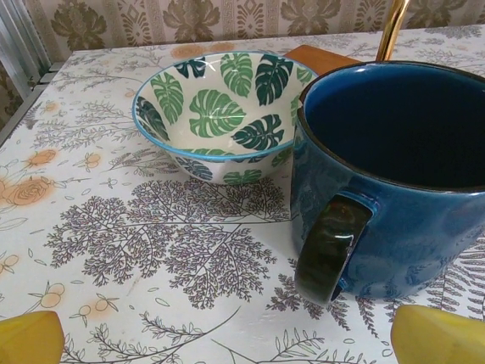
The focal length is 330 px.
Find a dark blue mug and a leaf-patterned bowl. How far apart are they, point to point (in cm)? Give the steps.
Dark blue mug: pixel (395, 170), depth ≈ 19.0 cm
Leaf-patterned bowl: pixel (217, 110), depth ≈ 25.7 cm
Difference in the image plane ≈ 11.6 cm
Depth difference = 25.7 - 19.0 = 6.7 cm
Total distance = sqrt(difference in the image plane^2 + depth difference^2) = sqrt(11.6^2 + 6.7^2) = 13.4 cm
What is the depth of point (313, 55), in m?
0.315
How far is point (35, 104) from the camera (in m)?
0.333
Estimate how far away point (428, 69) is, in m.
0.152
